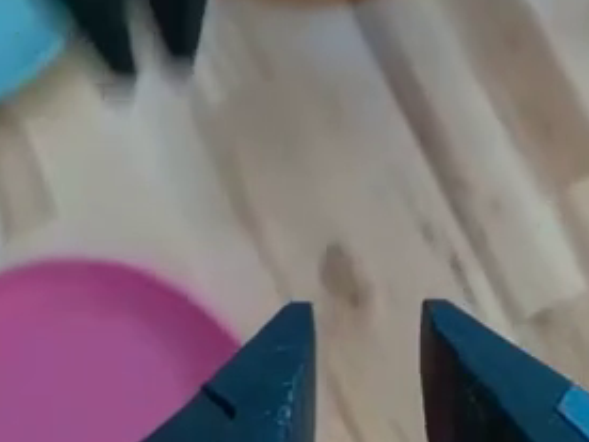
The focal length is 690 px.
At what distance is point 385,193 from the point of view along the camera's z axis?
0.354 m

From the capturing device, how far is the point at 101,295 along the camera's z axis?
34.3 centimetres

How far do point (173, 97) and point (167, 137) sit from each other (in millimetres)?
22

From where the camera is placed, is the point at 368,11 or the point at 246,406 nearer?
the point at 246,406

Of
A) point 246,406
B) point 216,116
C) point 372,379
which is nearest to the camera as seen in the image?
point 246,406

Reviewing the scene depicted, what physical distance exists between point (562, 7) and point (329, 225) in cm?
17.2

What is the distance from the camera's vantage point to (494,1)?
14.49 inches

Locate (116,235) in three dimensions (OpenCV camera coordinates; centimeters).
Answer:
(-9.2, 0.8, 35.8)

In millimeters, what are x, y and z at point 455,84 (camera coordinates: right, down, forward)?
(85, -72, 362)

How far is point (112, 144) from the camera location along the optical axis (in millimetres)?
366

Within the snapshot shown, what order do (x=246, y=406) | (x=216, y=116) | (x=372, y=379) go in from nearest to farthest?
(x=246, y=406) < (x=372, y=379) < (x=216, y=116)

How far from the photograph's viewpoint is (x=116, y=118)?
368 mm

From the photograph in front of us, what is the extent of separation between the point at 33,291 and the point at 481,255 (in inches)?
8.78

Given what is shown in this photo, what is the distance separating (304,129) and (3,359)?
19.2cm

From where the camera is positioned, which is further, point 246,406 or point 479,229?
point 479,229

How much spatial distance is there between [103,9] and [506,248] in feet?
0.785

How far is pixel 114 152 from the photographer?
36.5 cm

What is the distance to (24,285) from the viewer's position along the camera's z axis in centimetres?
33.8

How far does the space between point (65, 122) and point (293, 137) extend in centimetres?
12.2

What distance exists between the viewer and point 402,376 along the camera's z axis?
340 millimetres

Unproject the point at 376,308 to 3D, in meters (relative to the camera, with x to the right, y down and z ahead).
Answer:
(0.041, 0.043, 0.346)

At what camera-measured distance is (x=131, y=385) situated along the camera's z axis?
13.56 inches
